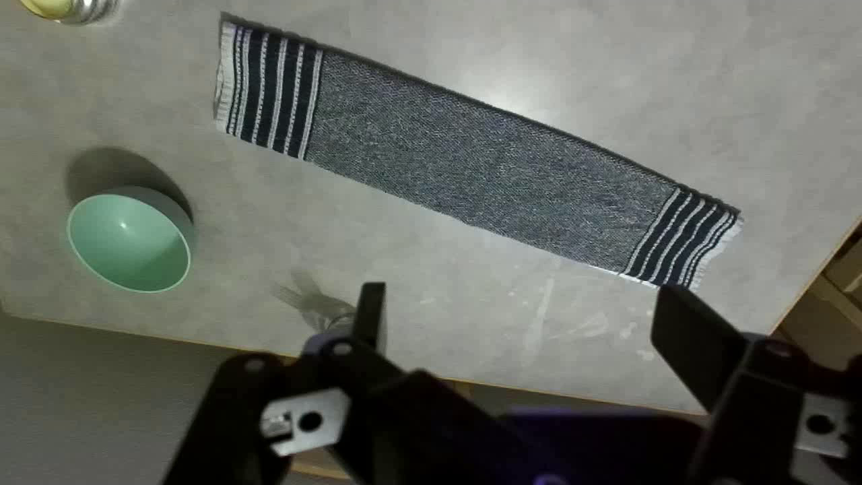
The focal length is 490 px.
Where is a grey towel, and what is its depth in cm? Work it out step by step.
Position in the image: (318, 105)
Opposite edges: (219, 70), (717, 251)
Apparent span = √((717 − 219)² + (251 − 70)²) = 530 px
Physical span ≈ 68.5 cm
Distance = focal length × physical span / apparent span = 490 × 68.5 / 530 = 63.3 cm
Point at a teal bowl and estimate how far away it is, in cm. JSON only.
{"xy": [130, 230], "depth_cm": 68.5}
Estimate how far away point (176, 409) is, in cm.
77.2
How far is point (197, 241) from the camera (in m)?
0.72
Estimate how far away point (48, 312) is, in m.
0.81
